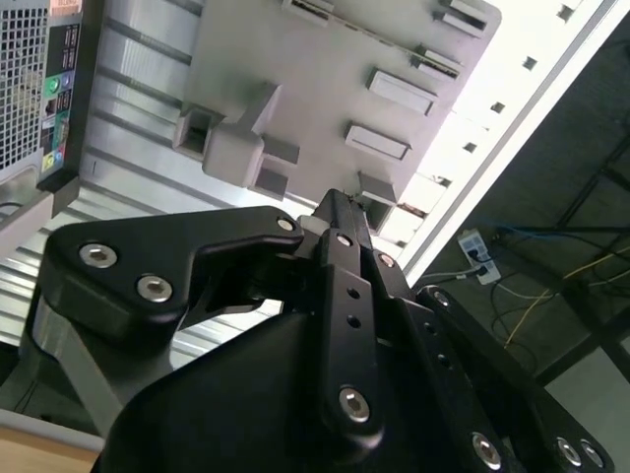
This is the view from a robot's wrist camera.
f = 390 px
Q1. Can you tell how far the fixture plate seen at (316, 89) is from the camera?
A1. 12.9 inches

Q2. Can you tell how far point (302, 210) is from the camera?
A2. 15.7 inches

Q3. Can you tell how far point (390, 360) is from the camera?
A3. 3.6 inches

